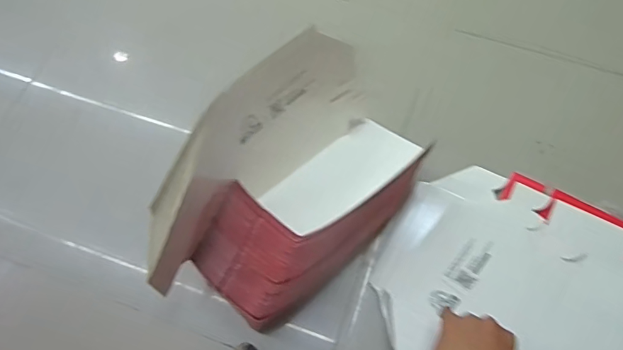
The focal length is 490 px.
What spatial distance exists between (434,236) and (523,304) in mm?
138

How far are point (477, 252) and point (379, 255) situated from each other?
13.2 cm

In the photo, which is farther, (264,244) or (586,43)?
(586,43)

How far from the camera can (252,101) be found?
560 millimetres

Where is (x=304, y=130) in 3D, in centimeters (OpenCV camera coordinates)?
(-0.9, -6.0, 65.6)

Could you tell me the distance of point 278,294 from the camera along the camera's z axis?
1.866 feet

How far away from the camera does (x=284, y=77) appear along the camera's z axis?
58.8 centimetres

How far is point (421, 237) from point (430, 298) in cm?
8.8

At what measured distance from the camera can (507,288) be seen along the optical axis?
62.8cm

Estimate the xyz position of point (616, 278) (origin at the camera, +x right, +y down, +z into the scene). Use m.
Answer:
(0.401, 0.136, 0.639)

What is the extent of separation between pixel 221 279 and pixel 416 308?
24.5 cm

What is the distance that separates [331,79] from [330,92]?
1.8cm

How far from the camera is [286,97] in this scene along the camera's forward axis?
606 mm

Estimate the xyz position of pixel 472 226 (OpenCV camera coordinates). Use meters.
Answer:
(0.223, 0.071, 0.673)

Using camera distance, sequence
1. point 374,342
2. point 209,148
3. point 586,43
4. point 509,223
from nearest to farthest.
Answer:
point 209,148 < point 374,342 < point 509,223 < point 586,43

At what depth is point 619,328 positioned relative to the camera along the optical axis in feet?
1.991

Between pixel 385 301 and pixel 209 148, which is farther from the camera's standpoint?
pixel 385 301

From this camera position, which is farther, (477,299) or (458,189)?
(458,189)

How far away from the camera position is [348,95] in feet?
2.280

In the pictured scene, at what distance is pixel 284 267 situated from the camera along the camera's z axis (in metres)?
0.555

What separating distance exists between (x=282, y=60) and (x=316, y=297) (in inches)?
12.51

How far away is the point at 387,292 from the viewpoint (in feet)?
2.075

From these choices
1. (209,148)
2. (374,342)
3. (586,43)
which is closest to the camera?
(209,148)
